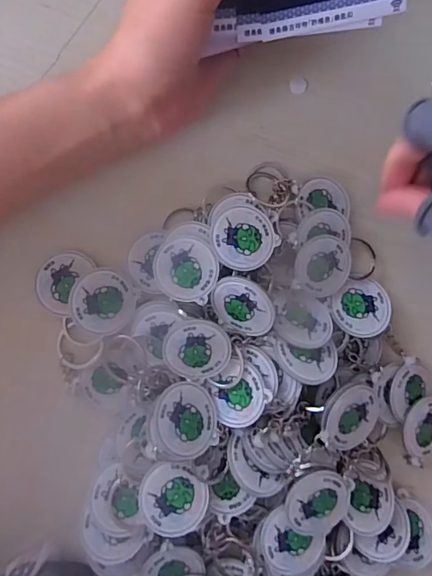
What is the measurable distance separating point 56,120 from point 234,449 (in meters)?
0.182

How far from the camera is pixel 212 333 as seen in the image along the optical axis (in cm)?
24.4

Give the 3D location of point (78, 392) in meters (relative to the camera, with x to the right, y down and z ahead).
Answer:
(-0.072, 0.051, 0.258)

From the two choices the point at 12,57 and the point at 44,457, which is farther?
the point at 44,457

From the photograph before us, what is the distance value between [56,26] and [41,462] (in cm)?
22.6

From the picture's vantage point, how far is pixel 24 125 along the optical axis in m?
0.194

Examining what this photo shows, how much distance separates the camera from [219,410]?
0.259 m

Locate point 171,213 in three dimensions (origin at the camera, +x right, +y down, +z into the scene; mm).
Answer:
(-24, -41, 253)

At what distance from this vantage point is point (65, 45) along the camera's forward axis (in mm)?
230

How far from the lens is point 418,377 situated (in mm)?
286

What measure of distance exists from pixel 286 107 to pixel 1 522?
10.34 inches

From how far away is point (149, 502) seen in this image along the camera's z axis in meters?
0.254

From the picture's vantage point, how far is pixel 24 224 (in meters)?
0.234

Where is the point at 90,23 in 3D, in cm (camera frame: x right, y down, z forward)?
(-6.7, -14.1, 23.0)

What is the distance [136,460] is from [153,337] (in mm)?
60

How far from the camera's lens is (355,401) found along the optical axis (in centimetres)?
25.6

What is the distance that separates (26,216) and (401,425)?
228 millimetres

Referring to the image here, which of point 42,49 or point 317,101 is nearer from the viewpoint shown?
point 42,49

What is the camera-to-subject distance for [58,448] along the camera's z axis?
26.0 centimetres

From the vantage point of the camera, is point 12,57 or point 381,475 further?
point 381,475
